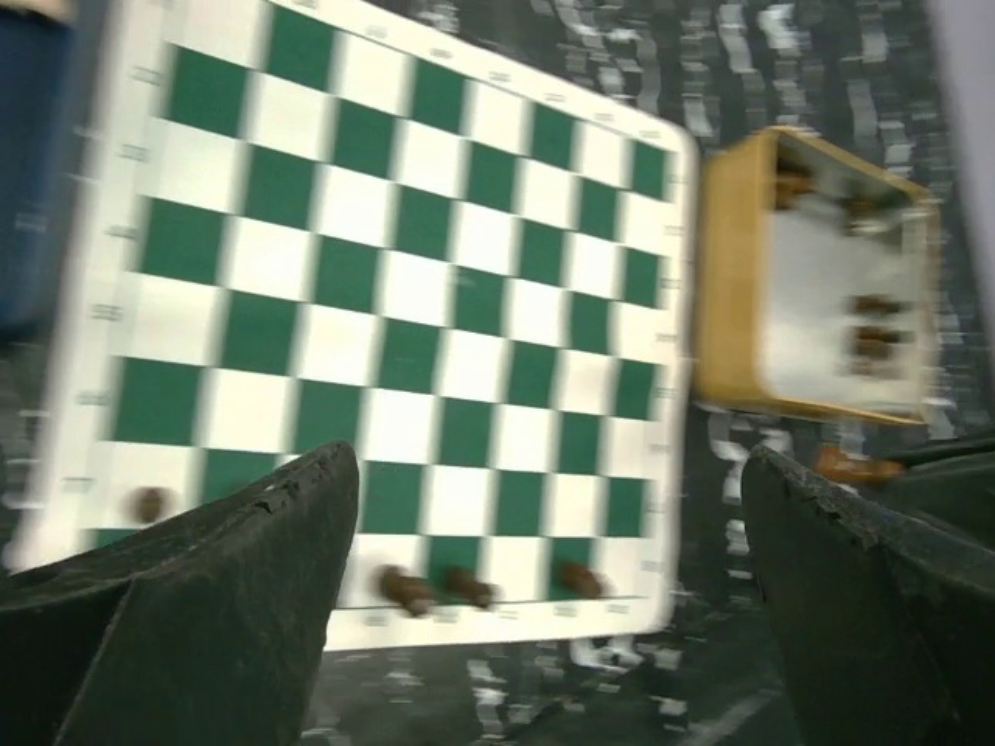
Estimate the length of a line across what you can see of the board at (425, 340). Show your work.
Real size: about 34.1 cm
Edges: (67, 273), (685, 390)
Size in pixels = sqrt((685 - 67)^2 + (390 - 273)^2) = 629 px
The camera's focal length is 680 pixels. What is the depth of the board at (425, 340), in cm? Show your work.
Depth = focal length * real size / size in pixels = 680 * 34.1 / 629 = 36.9 cm
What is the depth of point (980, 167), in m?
0.660
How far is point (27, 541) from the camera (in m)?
0.269
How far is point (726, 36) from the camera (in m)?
0.496
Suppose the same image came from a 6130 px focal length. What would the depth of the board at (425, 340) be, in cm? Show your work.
Depth = focal length * real size / size in pixels = 6130 * 34.1 / 629 = 332.3 cm
